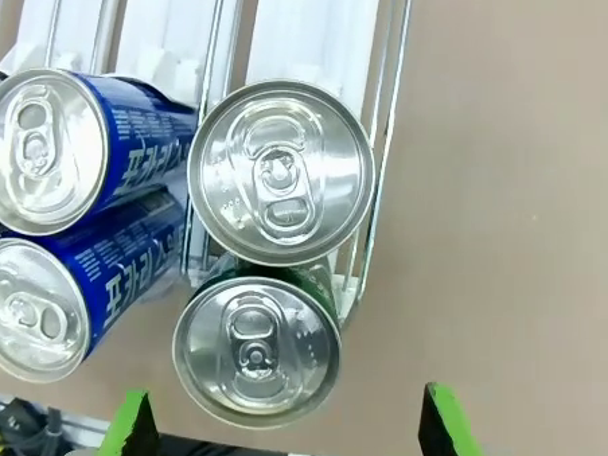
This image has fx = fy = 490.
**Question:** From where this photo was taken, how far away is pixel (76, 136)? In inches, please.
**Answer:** 5.1 in

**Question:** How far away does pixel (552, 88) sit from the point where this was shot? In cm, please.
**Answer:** 26.1 cm

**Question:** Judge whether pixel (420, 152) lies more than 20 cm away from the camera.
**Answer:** yes

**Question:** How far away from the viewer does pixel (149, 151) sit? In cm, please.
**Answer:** 16.5 cm

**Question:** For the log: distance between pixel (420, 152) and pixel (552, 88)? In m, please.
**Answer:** 0.094 m

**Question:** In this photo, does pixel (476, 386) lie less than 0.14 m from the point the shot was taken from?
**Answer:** no

